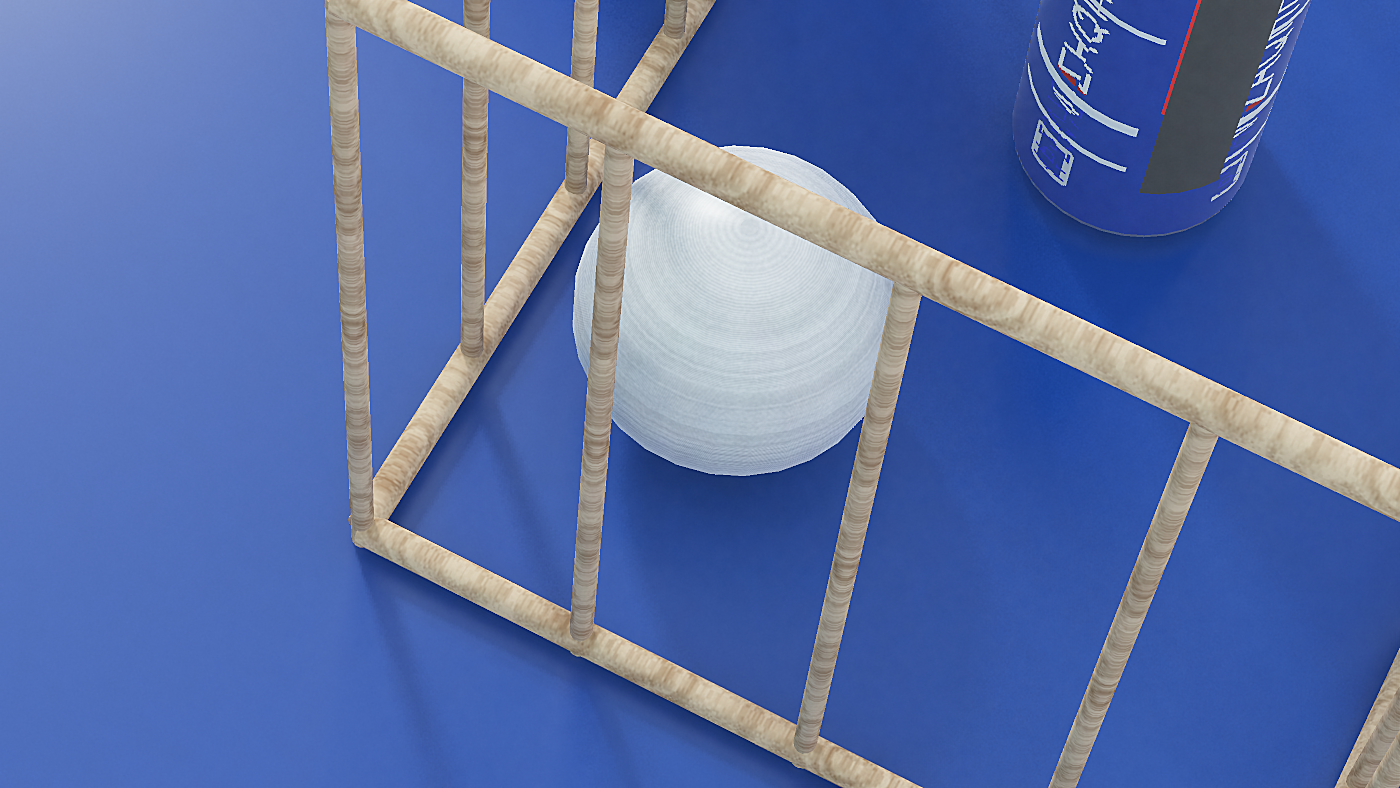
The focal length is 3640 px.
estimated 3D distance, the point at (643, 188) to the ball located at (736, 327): 1.5 inches
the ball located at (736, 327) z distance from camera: 27.7 inches
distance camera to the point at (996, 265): 30.9 inches
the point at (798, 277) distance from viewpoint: 27.8 inches
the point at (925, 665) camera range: 29.1 inches
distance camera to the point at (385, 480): 29.2 inches
